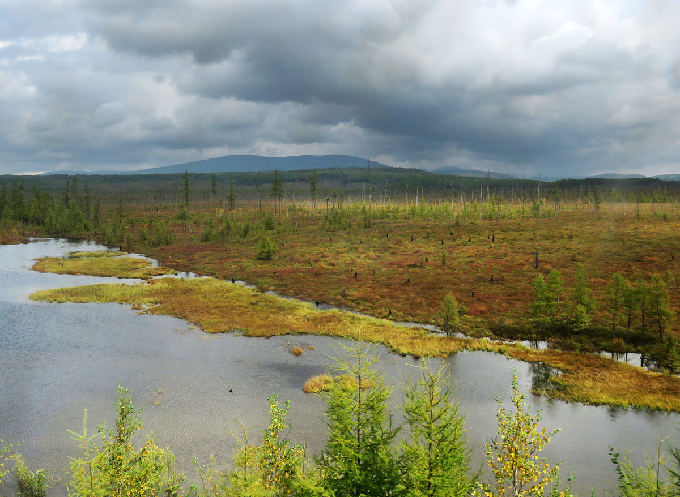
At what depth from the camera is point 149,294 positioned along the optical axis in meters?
59.6

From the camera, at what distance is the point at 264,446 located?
14.6 m

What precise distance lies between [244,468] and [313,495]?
143 inches

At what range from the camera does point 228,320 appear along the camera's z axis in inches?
1870

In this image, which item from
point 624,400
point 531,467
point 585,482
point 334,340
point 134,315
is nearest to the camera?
point 531,467

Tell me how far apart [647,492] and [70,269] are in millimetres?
94180

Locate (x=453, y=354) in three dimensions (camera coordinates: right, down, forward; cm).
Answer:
(1157, 1087, 3725)

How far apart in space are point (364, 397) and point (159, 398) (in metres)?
21.8

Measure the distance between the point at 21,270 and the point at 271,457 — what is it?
89.8 meters

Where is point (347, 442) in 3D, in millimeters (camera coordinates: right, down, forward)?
(243, 6650, 12477)

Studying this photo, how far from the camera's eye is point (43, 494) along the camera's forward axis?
18.9m

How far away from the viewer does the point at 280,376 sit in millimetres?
32719

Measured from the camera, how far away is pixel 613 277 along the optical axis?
39438 mm

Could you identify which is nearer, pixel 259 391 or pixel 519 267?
pixel 259 391

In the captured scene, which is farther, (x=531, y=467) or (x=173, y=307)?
(x=173, y=307)

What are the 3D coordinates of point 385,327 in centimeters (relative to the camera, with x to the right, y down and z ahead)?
(562, 974, 4488)

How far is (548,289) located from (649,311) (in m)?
9.57

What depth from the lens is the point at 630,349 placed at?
37.2 metres

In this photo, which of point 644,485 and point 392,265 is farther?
point 392,265

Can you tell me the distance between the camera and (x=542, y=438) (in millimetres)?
11508

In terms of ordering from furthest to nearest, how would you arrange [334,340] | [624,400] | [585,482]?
[334,340] > [624,400] > [585,482]

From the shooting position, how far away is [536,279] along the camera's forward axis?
42781 mm

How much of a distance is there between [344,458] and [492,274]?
60.3 m
